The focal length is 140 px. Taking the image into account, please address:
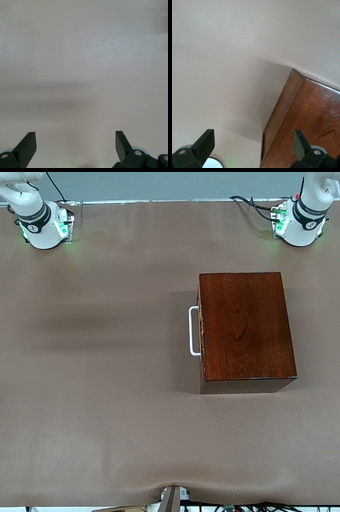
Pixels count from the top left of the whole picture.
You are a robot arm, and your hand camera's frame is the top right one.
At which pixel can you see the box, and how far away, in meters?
(317, 119), 0.398 meters

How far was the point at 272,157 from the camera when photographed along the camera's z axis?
1.462ft

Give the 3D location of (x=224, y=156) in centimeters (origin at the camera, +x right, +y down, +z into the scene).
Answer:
(-16.8, 38.7, 72.2)

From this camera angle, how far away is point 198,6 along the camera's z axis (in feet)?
1.851

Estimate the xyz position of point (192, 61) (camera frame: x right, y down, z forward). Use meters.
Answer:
(-0.282, -0.101, 0.620)

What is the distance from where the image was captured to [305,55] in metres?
0.562

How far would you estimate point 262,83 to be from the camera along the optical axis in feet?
1.999

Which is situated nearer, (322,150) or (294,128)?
(322,150)

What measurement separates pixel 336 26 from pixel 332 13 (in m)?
0.053

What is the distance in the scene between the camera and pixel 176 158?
0.101 metres

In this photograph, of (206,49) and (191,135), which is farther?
(191,135)

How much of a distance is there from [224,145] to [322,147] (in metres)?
0.486

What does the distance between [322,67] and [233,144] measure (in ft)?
1.869

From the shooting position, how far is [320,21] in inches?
20.75

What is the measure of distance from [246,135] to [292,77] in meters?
0.373

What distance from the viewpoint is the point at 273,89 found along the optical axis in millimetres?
610

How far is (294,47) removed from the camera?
56.0cm

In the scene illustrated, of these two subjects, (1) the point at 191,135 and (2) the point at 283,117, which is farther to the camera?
(1) the point at 191,135
